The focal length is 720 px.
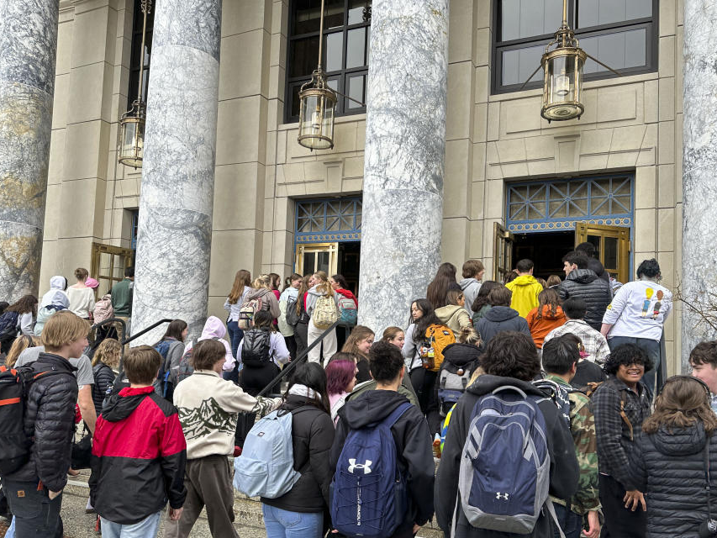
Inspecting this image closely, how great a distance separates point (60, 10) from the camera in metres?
17.0

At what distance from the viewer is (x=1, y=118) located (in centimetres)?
1383

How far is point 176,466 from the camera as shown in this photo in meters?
4.30

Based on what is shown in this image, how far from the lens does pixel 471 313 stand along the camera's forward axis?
8448mm

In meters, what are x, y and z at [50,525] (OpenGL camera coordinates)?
(-1.90, -1.59, -4.47)

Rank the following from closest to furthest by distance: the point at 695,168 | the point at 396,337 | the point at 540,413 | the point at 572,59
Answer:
the point at 540,413, the point at 396,337, the point at 695,168, the point at 572,59

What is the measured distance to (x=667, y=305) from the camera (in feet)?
23.1

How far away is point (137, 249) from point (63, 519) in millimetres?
5487

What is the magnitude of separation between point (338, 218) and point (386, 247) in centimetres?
521

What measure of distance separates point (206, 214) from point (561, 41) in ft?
20.5

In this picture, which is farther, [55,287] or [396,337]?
[55,287]

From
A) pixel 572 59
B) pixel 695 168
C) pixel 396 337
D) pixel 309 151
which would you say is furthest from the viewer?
pixel 309 151

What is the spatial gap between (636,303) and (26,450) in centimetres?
544

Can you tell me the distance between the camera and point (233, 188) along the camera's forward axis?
14.4 m

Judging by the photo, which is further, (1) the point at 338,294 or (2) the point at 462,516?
(1) the point at 338,294

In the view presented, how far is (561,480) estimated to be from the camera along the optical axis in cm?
327

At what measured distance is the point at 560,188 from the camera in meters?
12.1

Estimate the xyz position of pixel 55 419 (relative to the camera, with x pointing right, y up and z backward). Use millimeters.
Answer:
(-1766, -876, -4213)

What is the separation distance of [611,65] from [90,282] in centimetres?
946

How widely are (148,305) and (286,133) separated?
16.2 ft

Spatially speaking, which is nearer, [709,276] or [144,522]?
[144,522]

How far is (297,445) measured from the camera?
13.3ft

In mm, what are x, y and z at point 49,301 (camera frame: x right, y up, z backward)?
(-4657, -487, -10868)
